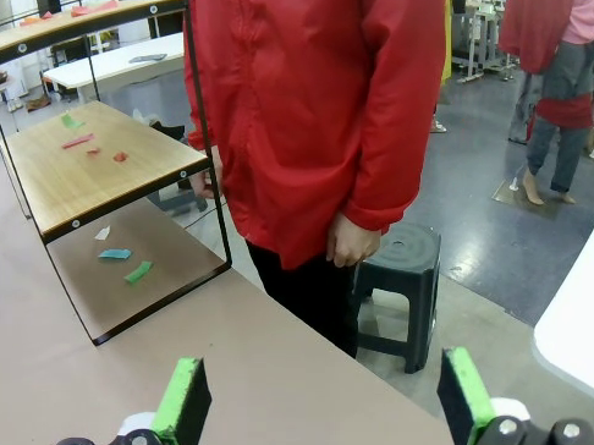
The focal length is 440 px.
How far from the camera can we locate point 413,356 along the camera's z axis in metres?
1.355

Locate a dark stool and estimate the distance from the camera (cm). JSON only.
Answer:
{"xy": [397, 263], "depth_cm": 122.3}

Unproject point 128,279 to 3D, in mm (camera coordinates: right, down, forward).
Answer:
(-230, 76, 568)

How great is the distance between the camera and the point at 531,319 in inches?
59.70

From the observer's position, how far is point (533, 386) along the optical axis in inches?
49.80

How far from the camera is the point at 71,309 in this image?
1.716 feet

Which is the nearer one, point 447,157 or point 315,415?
point 315,415

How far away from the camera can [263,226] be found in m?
0.692

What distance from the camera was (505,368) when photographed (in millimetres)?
1349

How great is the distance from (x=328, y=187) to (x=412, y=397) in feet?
3.285

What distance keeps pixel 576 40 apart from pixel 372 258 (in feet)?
5.170

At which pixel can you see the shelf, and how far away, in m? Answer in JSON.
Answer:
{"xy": [98, 165], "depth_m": 0.498}

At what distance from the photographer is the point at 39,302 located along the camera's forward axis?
535 millimetres

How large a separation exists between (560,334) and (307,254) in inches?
15.01

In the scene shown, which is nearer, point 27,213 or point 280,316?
point 280,316

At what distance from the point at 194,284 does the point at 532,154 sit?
7.028 ft

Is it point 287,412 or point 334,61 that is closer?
point 287,412

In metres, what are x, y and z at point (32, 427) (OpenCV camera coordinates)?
(-0.283, 0.214, 0.372)

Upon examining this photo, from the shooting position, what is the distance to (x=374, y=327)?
149.5cm
